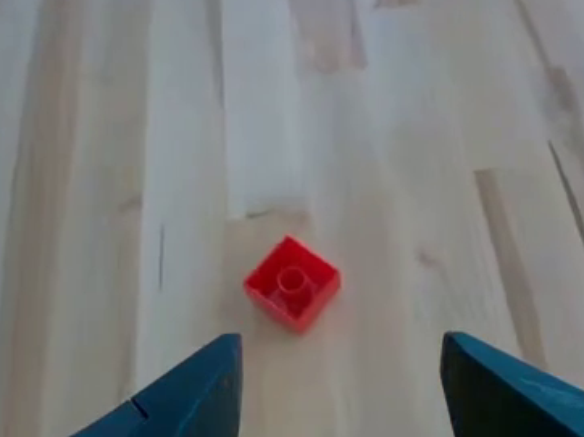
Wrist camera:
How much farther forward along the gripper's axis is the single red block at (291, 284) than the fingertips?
5.1 in.
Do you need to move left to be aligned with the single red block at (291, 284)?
Yes.
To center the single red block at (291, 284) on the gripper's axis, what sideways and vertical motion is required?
Left: 0.7 in, down: 1.3 in.
